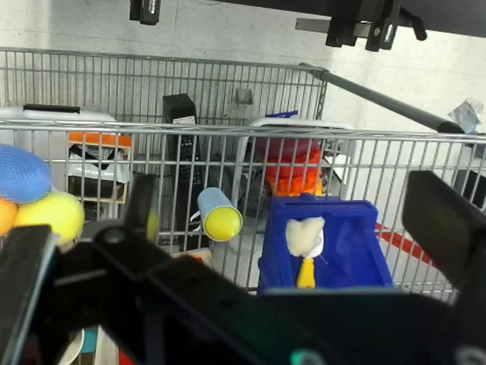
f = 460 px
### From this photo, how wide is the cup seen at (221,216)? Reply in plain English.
Probably around 1.8 inches.

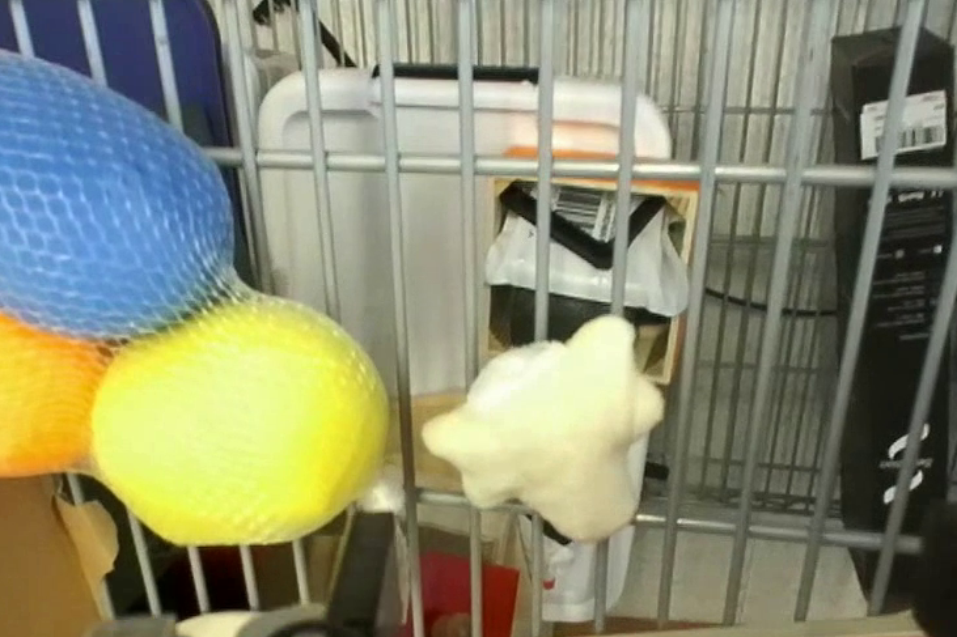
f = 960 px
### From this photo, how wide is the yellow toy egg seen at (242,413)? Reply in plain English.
Probably around 3.0 inches.

